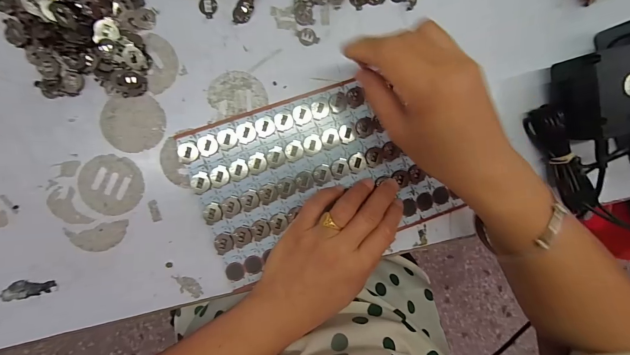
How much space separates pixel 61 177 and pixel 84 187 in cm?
2.1

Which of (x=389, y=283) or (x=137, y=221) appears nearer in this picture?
(x=137, y=221)

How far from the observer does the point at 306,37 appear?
0.928 ft

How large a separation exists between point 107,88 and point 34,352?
47.56 inches

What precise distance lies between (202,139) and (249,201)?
7.1cm

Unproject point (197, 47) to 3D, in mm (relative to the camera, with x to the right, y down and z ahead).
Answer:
(-106, -117, 271)

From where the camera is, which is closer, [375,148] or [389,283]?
[375,148]

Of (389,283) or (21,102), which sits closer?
(21,102)

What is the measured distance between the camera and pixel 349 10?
0.939 feet

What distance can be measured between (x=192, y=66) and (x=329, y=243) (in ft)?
0.656

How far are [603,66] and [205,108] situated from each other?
0.350 meters

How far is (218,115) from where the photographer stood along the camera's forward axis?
0.277 m

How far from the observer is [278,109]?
28.1 cm

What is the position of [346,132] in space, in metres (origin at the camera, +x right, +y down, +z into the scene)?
(0.030, -0.043, 0.288)

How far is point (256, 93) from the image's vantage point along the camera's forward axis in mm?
280

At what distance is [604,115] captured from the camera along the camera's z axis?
0.853 ft

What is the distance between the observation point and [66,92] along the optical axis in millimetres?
259

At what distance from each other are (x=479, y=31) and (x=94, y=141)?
38.4cm

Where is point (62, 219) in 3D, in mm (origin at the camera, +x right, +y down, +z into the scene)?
(-224, 37, 266)

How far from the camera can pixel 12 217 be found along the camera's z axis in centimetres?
26.1

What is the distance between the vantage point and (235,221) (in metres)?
0.285
